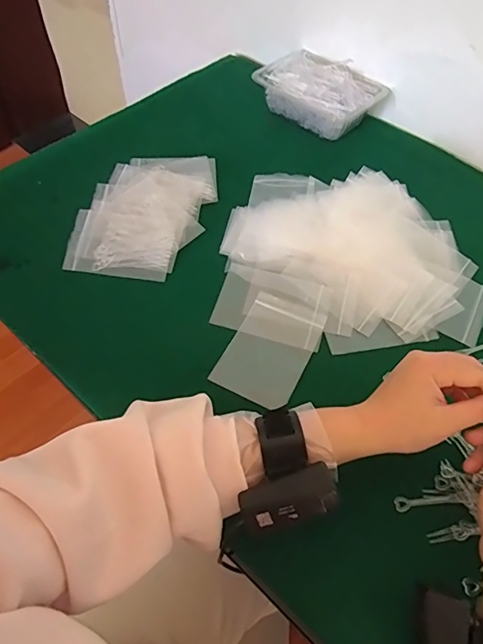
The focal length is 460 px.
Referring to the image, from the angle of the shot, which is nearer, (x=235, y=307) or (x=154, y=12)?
(x=235, y=307)

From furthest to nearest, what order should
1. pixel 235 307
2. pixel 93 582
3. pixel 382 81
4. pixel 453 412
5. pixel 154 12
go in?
pixel 154 12 > pixel 382 81 > pixel 235 307 > pixel 453 412 > pixel 93 582

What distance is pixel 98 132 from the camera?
64.0 centimetres

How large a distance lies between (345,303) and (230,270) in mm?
135

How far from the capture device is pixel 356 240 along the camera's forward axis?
545 millimetres

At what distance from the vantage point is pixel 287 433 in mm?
362

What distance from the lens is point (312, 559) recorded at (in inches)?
15.48

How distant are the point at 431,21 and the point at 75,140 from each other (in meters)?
0.492

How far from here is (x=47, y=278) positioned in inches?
21.06

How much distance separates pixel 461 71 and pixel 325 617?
652mm

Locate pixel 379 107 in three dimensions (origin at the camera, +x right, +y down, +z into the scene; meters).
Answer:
(0.210, -0.327, 0.706)

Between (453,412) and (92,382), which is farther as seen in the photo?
(92,382)

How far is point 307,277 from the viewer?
526mm

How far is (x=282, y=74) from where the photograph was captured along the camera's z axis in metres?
0.699

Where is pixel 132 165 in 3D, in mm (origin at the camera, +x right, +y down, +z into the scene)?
(-144, -208, 615)

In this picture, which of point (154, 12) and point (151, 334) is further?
point (154, 12)

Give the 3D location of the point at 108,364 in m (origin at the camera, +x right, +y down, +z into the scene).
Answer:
(-0.161, 0.052, 0.562)

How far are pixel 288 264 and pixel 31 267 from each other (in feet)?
0.977

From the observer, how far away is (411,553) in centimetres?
38.7

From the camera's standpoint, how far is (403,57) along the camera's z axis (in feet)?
2.151

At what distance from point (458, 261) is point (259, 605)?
46.2cm

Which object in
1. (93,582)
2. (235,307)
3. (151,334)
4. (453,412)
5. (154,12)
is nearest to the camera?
(93,582)

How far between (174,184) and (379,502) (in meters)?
0.441
